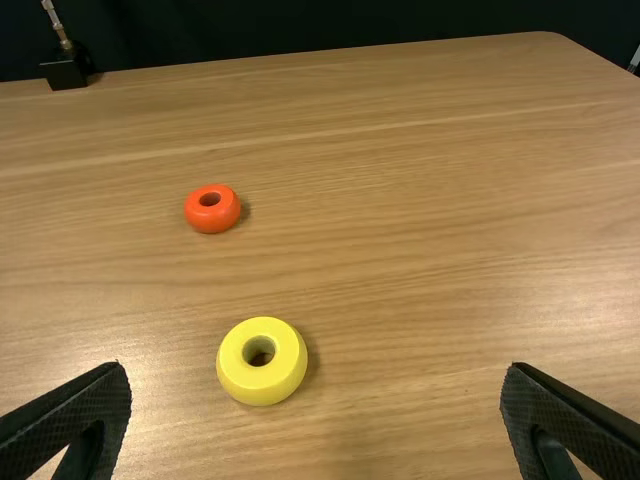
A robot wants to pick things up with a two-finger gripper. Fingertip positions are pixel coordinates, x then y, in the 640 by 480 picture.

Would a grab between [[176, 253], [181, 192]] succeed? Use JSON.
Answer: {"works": false, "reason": "slips"}

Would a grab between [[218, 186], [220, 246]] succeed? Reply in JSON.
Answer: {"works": true}

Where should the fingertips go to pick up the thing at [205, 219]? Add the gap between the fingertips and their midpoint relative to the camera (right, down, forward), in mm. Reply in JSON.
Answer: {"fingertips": [[174, 225], [253, 204]], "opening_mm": 64, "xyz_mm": [-79, -22, 310]}

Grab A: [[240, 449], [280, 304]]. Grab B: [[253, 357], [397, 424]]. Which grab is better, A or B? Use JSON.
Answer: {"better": "A", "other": "finger_hits_object"}

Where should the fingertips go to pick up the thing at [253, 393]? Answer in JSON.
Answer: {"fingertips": [[202, 389], [323, 349]]}

